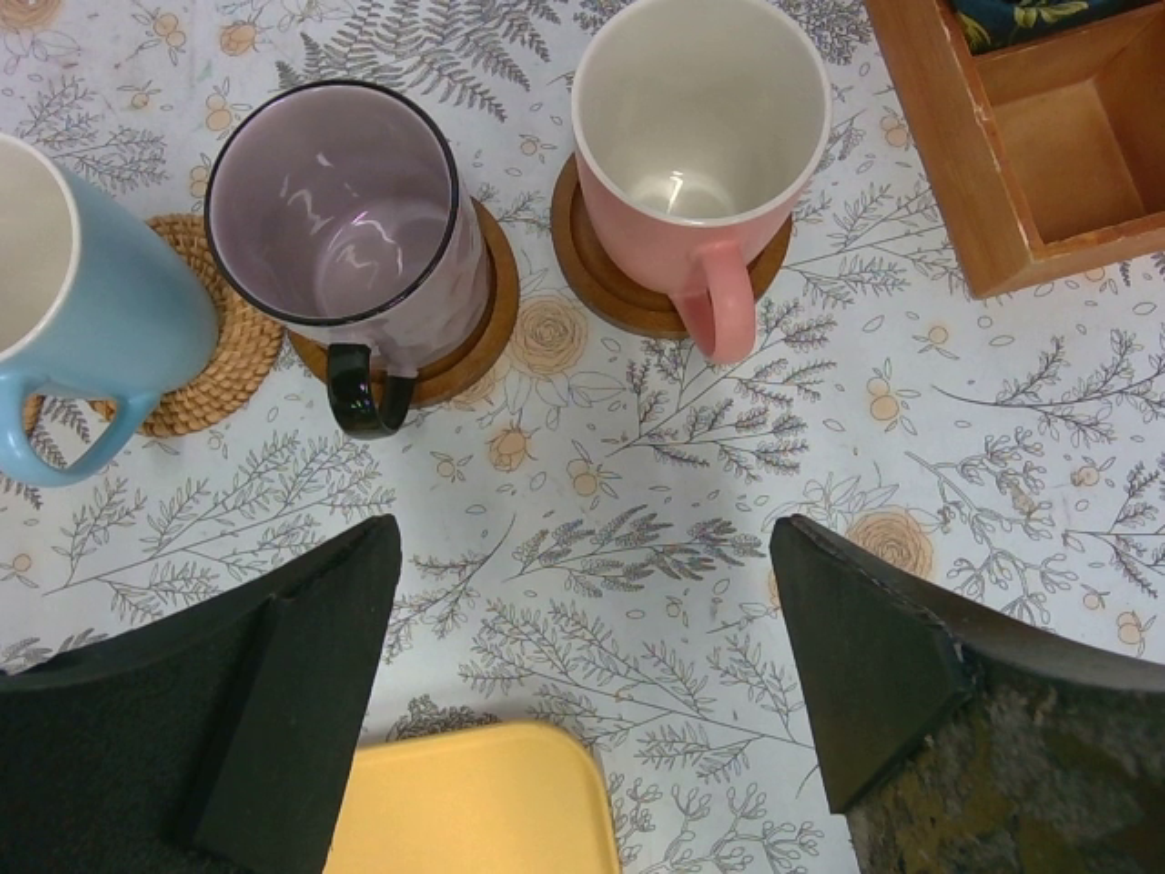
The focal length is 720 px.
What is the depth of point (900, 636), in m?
0.09
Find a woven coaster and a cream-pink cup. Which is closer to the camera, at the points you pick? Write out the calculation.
Woven coaster: at (221, 390), depth ~ 32.8 cm
Cream-pink cup: at (701, 95), depth ~ 27.1 cm
Compare the depths: 27.1 < 32.8
Answer: cream-pink cup
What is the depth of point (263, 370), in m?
0.33
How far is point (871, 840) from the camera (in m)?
0.10
